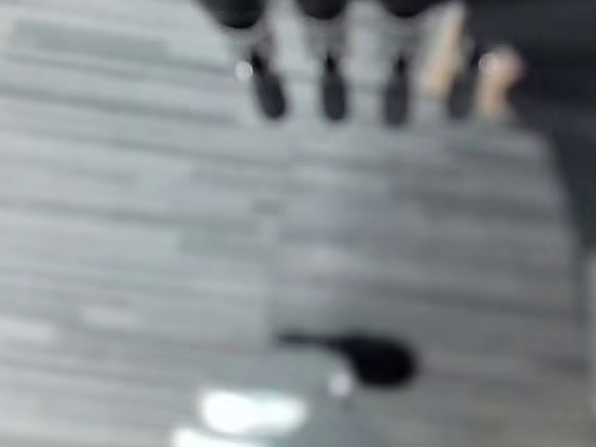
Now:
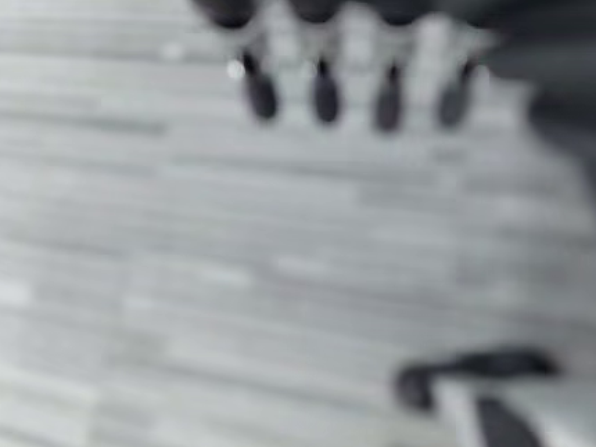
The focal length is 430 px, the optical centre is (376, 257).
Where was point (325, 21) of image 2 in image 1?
on the gripper
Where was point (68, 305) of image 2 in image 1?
out of view
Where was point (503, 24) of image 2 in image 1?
on the gripper
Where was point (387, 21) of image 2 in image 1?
on the gripper
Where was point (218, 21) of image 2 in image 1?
on the gripper
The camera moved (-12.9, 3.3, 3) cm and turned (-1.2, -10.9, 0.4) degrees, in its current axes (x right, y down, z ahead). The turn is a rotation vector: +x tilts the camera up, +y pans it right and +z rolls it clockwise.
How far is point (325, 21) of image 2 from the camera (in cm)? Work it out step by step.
Match in image 1: it moves with the camera, so can't triangulate
Depth: about 10.6 cm
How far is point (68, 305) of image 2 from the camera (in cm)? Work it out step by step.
Match in image 1: out of view, so can't triangulate
Depth: about 63.4 cm
